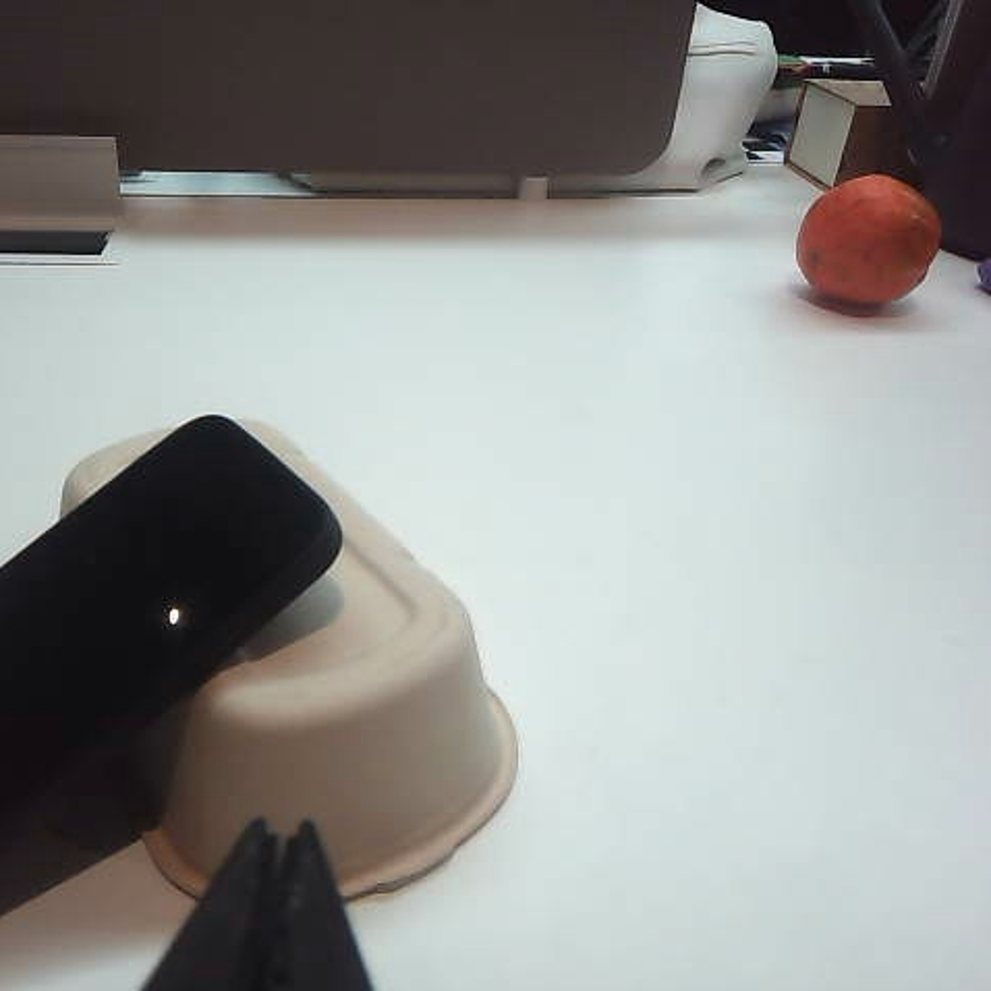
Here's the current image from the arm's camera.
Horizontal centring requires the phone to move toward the right.
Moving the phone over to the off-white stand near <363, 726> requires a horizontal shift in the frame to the right.
